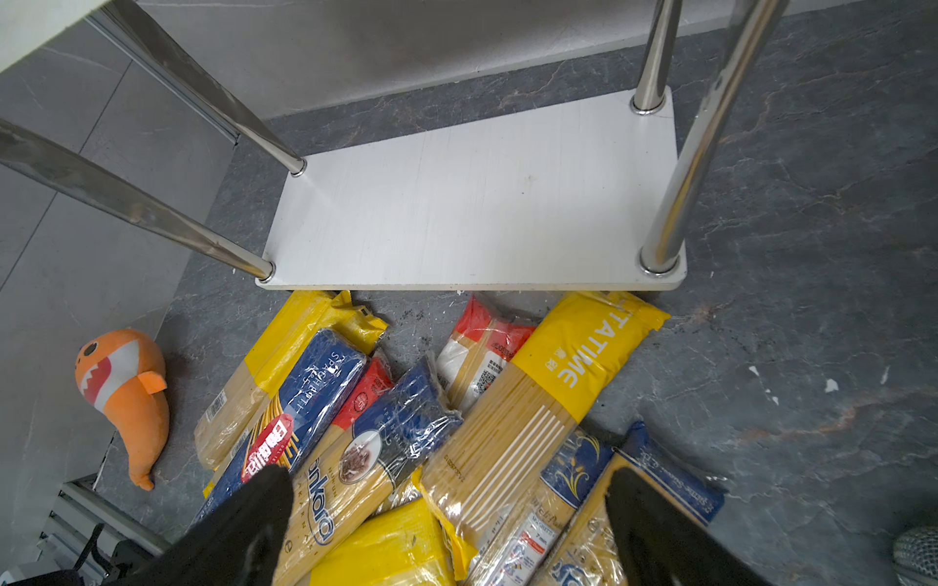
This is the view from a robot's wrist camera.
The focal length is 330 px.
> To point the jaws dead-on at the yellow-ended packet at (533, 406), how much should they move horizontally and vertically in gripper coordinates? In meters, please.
Go 0.076 m to the right and 0.125 m down.
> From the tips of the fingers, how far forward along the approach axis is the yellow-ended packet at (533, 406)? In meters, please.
I'd say 0.152 m.
